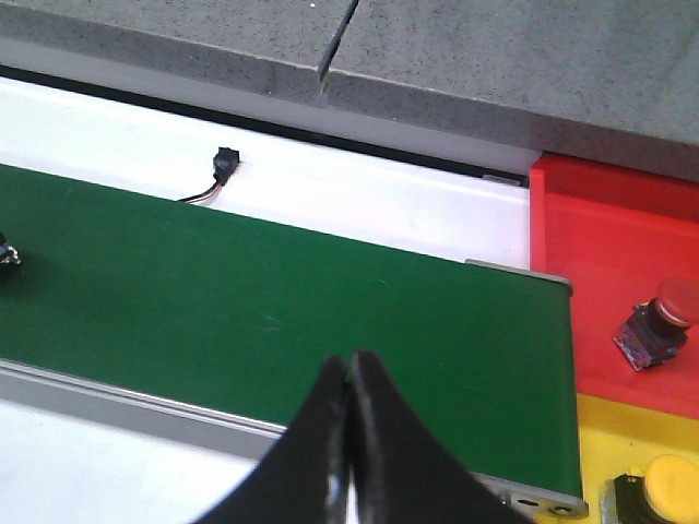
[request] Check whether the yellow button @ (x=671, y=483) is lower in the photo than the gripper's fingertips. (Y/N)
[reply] Y
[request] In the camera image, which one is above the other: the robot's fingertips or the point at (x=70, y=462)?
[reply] the robot's fingertips
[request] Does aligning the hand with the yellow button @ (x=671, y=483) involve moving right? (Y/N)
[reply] Y
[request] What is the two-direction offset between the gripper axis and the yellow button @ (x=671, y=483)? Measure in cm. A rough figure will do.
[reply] 18 centimeters right and 16 centimeters down
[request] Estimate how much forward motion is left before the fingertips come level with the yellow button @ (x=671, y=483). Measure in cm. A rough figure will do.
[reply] approximately 14 centimeters
